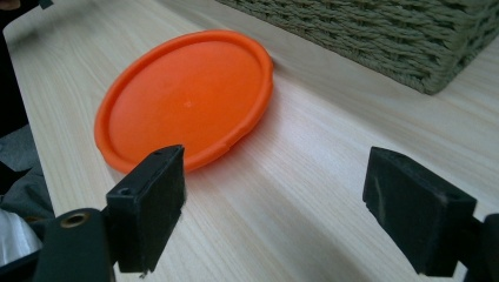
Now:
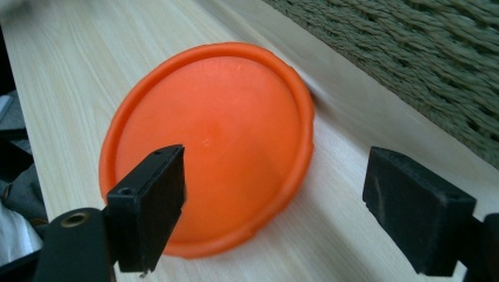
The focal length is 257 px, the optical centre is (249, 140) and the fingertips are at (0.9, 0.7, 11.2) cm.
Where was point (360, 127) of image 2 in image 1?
[311, 77]
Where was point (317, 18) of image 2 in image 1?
[271, 6]
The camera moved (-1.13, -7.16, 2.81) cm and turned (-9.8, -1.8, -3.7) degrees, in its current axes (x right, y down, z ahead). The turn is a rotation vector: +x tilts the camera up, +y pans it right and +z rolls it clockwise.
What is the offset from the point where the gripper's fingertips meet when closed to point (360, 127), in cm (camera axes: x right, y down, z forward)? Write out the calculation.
In image 1: (311, 77)
Lens distortion: small
Without the rotation = (311, 77) rotated by (9.8, 1.8, 3.7) degrees = (329, 32)
Parallax in y = 32 - 127 = -95 px
Pixels from centre = 32 - 140 = -108 px
Depth = (focal length * move down - pixels from centre * move ahead) / parallax = (257 * (-7.16) - (-108) * 2.81) / (-95) = (-1840.12 - (-303.48)) / (-95) = -1536.64 / (-95) = 16.2 cm
Right of the camera = (x - centre x) * depth / focal length = (360 - 249) * 16.2 / 257 = 7.0 cm
Down from the camera = (y - centre y) * depth / focal length = (127 - 140) * 16.2 / 257 = -0.8 cm
Offset = (right, down, depth) - fingertips = (7.0, -0.8, 16.2) - (0.9, 0.7, 11.2) = (6.1, -1.5, 5.0) cm
Between the fingers? no
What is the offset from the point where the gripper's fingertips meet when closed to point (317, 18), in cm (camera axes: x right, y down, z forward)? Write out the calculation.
In image 1: (271, 6)
Lens distortion: small
Without the rotation = (271, 6) rotated by (9.8, 1.8, 3.7) degrees = (293, -54)
Parallax in y = -54 - 18 = -72 px
Pixels from centre = -54 - 140 = -194 px
Depth = (focal length * move down - pixels from centre * move ahead) / parallax = (257 * (-7.16) - (-194) * 2.81) / (-72) = (-1840.12 - (-545.14)) / (-72) = -1294.98 / (-72) = 18.0 cm
Right of the camera = (x - centre x) * depth / focal length = (317 - 249) * 18.0 / 257 = 4.8 cm
Down from the camera = (y - centre y) * depth / focal length = (18 - 140) * 18.0 / 257 = -8.5 cm
Offset = (right, down, depth) - fingertips = (4.8, -8.5, 18.0) - (0.9, 0.7, 11.2) = (3.9, -9.2, 6.8) cm
Between the fingers? no
